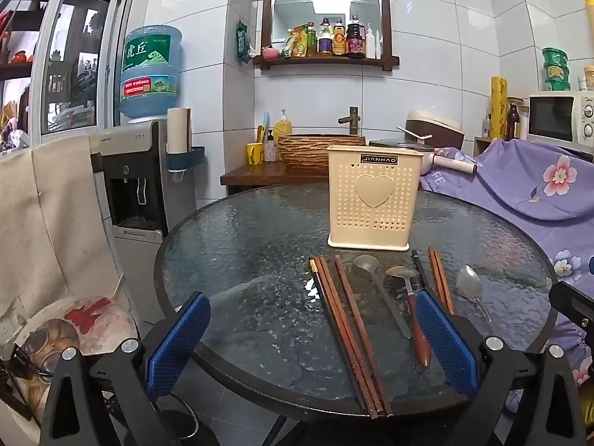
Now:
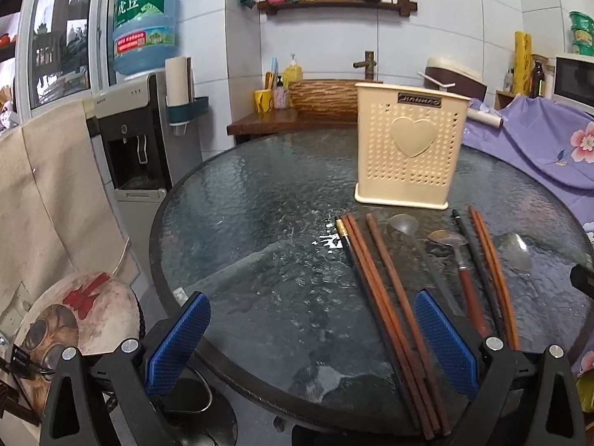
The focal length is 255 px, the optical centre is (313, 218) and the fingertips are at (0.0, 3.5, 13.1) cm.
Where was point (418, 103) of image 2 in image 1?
[378, 162]
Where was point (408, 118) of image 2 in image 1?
[370, 174]
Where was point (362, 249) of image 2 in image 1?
[328, 282]
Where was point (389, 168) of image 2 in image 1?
[355, 218]
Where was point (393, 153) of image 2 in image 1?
[358, 204]
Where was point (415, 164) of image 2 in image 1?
[377, 213]
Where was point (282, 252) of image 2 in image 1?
[264, 284]
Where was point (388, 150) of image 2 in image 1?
[354, 203]
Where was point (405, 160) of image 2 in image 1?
[369, 210]
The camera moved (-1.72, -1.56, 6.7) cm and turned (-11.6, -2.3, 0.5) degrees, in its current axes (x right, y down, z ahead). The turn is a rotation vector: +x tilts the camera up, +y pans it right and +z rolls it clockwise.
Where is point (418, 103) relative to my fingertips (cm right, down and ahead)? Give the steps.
Same point in image 1: (378, 162)
Lens distortion: too large to triangulate
Depth by eye ≈ 25.7 cm
Right of the camera ≈ 12.2 cm
Down from the camera ≈ -13.3 cm
From the fingertips = (right, down, depth) - fingertips = (12.2, -13.3, 25.7) - (0.0, 3.5, 13.1) = (12.2, -16.8, 12.6) cm
Is that point where the fingertips would close? no
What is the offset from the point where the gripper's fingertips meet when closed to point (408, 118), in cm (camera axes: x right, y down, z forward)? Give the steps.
Same point in image 1: (370, 174)
Lens distortion: too large to triangulate
Depth by eye ≈ 26.9 cm
Right of the camera ≈ 11.2 cm
Down from the camera ≈ -11.8 cm
From the fingertips = (right, down, depth) - fingertips = (11.2, -11.8, 26.9) - (0.0, 3.5, 13.1) = (11.2, -15.3, 13.8) cm
Is that point where the fingertips would close? no
